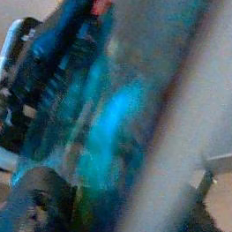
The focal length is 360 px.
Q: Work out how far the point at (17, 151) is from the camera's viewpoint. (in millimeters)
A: Approximately 224 millimeters.
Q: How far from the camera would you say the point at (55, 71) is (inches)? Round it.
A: Approximately 7 inches.
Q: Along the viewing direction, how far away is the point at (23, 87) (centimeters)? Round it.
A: Approximately 20 centimeters.
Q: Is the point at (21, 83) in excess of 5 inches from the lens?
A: Yes.
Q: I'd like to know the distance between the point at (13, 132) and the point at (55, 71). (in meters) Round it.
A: Approximately 0.05 meters.
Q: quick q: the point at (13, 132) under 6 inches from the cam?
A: No.
